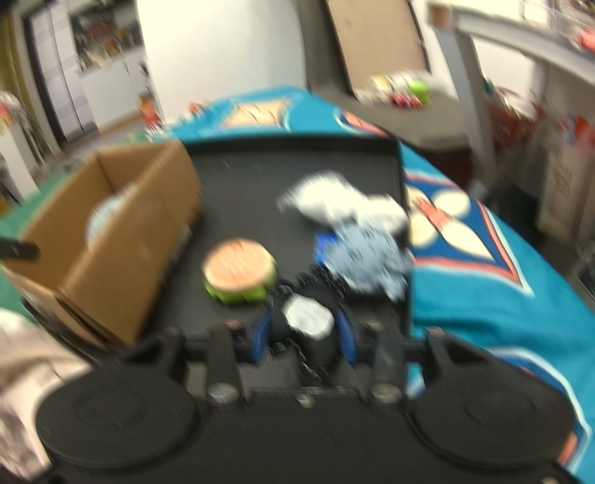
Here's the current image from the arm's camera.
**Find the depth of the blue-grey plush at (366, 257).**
0.202 m.

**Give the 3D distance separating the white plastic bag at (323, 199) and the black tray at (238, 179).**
0.156 m.

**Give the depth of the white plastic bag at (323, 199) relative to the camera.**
0.255 m.

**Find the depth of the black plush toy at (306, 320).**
0.122 m.

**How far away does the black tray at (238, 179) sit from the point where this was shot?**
0.359 m.

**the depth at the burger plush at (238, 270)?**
0.220 m.

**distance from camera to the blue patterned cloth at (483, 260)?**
0.232 m.

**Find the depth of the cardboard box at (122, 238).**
0.189 m.

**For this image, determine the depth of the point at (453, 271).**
0.230 m.

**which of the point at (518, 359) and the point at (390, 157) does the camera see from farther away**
The point at (390, 157).

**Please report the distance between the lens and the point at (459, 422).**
0.042 m.

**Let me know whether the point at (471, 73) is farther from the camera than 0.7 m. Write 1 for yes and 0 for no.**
0

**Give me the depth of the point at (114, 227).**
0.178 m.

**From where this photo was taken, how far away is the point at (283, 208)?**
0.307 m.

